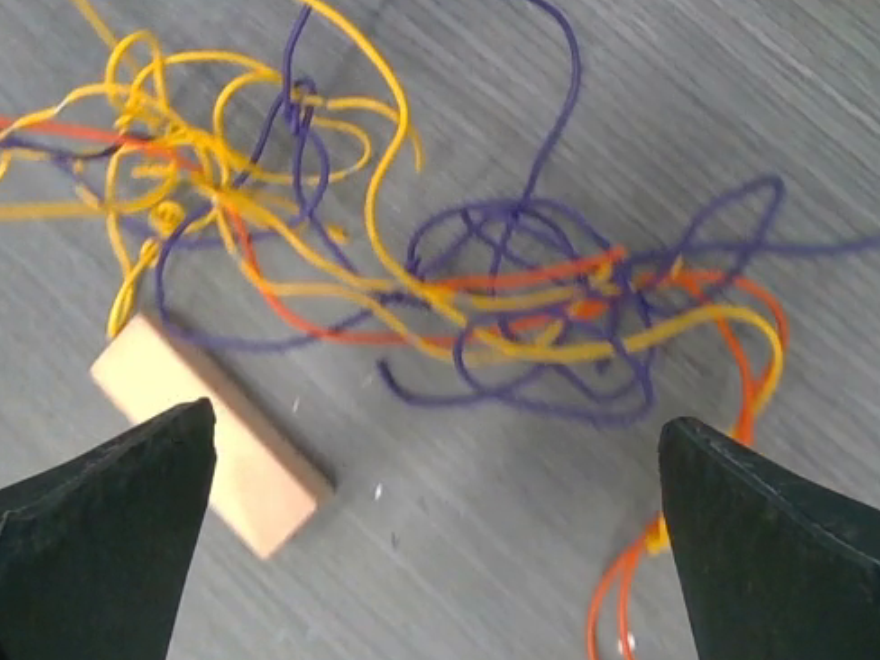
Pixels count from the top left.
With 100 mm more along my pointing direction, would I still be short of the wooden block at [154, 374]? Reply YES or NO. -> NO.
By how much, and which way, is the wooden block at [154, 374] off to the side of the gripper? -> 80 mm left.
